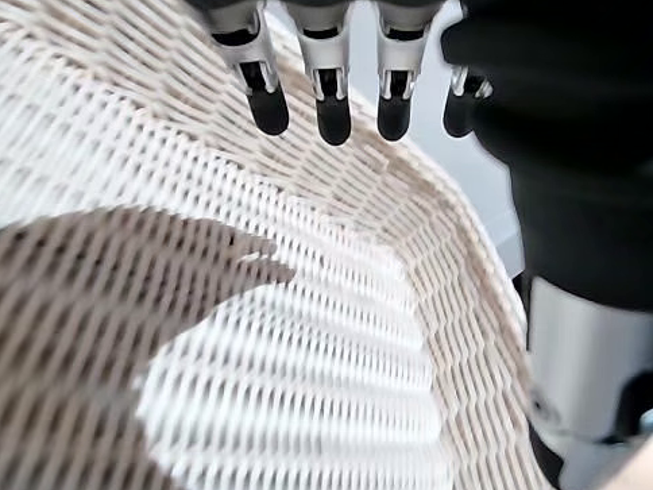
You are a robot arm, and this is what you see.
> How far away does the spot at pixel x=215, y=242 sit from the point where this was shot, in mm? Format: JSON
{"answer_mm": 187}
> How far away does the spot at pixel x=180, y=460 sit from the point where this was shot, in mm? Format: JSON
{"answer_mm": 128}
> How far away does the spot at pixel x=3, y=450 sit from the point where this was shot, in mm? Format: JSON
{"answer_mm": 103}
